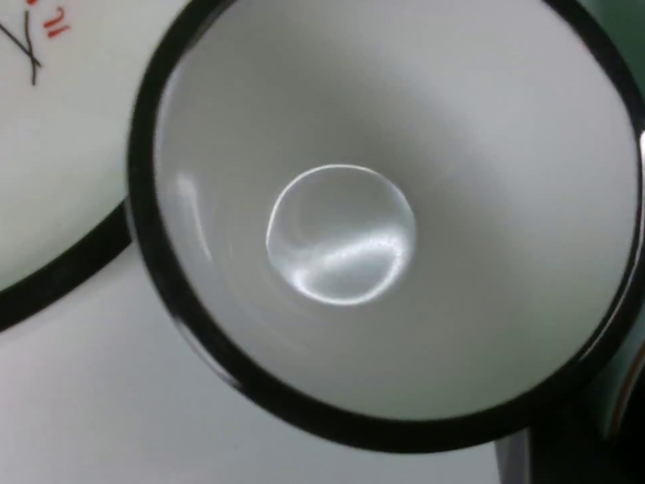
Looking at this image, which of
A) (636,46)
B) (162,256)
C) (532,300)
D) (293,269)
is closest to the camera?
(162,256)

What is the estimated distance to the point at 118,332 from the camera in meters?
0.155

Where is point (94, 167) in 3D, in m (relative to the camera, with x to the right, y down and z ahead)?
(-0.053, -0.017, 0.142)

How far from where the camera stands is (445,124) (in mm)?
115

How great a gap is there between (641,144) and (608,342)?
1.23 inches

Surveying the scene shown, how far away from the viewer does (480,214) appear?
0.117m

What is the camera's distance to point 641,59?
0.564ft

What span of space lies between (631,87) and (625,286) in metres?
0.031

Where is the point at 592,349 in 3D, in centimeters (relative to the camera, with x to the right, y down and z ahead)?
(4.1, 1.6, 9.3)

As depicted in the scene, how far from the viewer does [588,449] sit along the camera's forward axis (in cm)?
8.7

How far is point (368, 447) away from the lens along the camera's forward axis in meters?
0.090

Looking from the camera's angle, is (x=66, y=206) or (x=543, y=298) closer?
(x=543, y=298)

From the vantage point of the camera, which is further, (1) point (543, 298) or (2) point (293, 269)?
(2) point (293, 269)

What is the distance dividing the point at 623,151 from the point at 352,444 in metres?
0.062

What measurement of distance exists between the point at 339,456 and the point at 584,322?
9.3cm

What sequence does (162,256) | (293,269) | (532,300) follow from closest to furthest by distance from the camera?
(162,256) < (532,300) < (293,269)

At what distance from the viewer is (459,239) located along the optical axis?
0.402 ft

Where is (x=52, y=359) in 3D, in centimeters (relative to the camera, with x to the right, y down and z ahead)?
(-6.7, 2.9, 15.2)

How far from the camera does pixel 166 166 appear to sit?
0.284 feet

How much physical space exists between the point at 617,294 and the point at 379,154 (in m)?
0.056

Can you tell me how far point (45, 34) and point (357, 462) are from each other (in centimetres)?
13.4

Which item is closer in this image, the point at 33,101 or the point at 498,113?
the point at 498,113

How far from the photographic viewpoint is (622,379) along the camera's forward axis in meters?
0.098
